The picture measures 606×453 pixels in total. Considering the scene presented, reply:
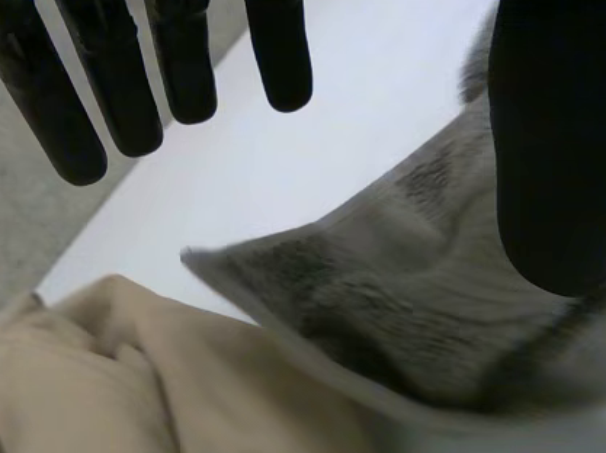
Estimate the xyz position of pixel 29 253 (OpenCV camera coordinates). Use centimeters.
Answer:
(-29.1, 2.9, 59.2)

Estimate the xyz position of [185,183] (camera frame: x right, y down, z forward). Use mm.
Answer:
(-104, -37, 499)

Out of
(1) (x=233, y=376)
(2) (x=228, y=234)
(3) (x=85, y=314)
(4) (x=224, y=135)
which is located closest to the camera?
(1) (x=233, y=376)

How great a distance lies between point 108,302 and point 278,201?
0.468 feet

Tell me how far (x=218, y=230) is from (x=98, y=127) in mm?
283

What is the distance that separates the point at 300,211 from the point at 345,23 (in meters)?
0.20

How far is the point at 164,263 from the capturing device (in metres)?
0.43

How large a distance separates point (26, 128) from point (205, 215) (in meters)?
0.27

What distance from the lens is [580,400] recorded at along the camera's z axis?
0.17 meters

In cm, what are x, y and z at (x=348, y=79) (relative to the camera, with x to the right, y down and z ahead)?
(3.1, -10.4, 41.0)

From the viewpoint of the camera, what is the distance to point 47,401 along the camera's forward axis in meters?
0.16

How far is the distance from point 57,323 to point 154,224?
0.29 metres

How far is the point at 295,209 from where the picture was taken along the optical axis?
0.35 m

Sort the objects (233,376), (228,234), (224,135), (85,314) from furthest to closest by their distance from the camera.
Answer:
1. (224,135)
2. (228,234)
3. (85,314)
4. (233,376)

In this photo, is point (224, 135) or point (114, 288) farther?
point (224, 135)

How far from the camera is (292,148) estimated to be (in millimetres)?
403

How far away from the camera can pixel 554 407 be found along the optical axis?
17.3cm

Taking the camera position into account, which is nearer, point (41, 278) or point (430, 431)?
point (430, 431)

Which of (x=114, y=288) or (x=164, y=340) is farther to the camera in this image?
(x=114, y=288)

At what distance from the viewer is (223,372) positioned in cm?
18.9

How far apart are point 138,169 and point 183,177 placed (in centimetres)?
12.8

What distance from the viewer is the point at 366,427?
205 millimetres

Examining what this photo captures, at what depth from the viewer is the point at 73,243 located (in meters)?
0.61
